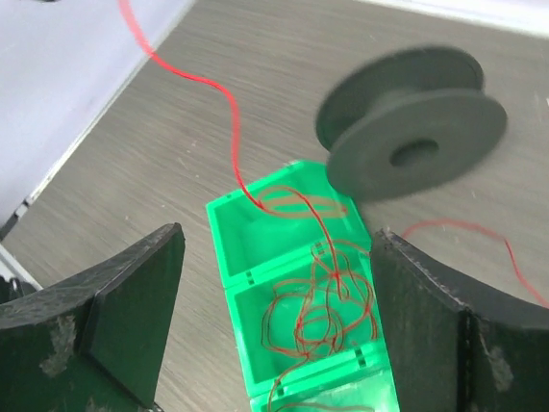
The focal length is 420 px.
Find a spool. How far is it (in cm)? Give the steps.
Pixel: (411, 123)
Edge pixels: (328, 150), (485, 94)
Size in pixels = sqrt((485 - 328)**2 + (150 - 94)**2) = 167 px
True size ~ 15.7 cm
Distance = focal length * true size / size in pixels = 420 * 15.7 / 167 = 39.5 cm
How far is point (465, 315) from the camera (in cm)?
7.4
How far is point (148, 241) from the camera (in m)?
0.13
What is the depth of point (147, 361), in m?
0.11
